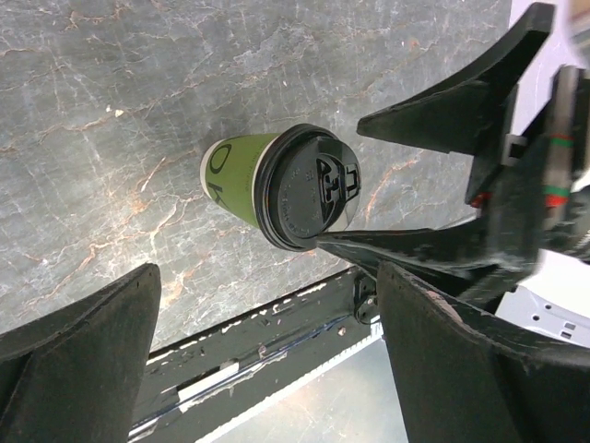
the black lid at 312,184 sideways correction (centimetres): right 3
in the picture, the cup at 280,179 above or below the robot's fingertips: above
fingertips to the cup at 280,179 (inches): 4
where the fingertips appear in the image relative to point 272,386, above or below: above
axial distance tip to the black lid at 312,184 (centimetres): 11
